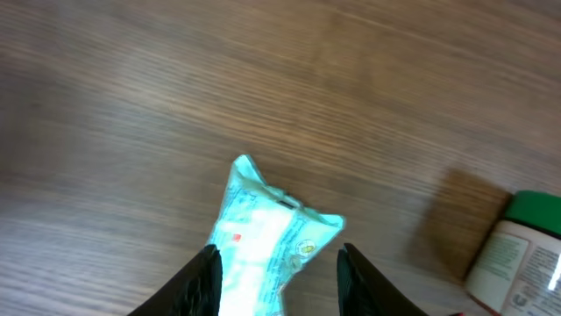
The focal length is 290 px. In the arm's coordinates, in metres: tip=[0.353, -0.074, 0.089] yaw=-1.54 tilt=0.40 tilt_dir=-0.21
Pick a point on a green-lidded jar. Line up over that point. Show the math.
Green-lidded jar: at (513, 284)
Spot straight below the gripper: (267, 209)
Error right in the image ≈ 0.151 m
Error up in the image ≈ -0.048 m
Image right, in the arm's axes = (cos(yaw), sin(yaw)) = (cos(-1.54), sin(-1.54)) = (0.031, -1.000)
Image up, in the arm's axes = (-sin(yaw), cos(yaw)) = (1.000, 0.031)
Move = error right × image right + error up × image up = 0.151 × (0.031, -1.000) + (-0.048) × (1.000, 0.031) = (-0.043, -0.152) m
New position = tip + move = (0.353, -0.074) + (-0.043, -0.152) = (0.310, -0.226) m
Length of the move = √((-0.043)² + (-0.152)²) = 0.158 m
Lined up to begin with (within 0.02 m)? 0.158 ≥ 0.02, so no
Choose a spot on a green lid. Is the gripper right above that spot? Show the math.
Green lid: at (535, 207)
Spot straight below the gripper: (267, 209)
Error right in the image ≈ 0.175 m
Error up in the image ≈ -0.002 m
Image right, in the arm's axes = (cos(yaw), sin(yaw)) = (cos(-1.54), sin(-1.54)) = (0.031, -1.000)
Image up, in the arm's axes = (-sin(yaw), cos(yaw)) = (1.000, 0.031)
Move = error right × image right + error up × image up = 0.175 × (0.031, -1.000) + (-0.002) × (1.000, 0.031) = (0.003, -0.175) m
New position = tip + move = (0.353, -0.074) + (0.003, -0.175) = (0.356, -0.249) m
Length of the move = √(0.003² + (-0.175)²) = 0.175 m
Lined up (within 0.02 m)? 0.175 ≥ 0.02, so no
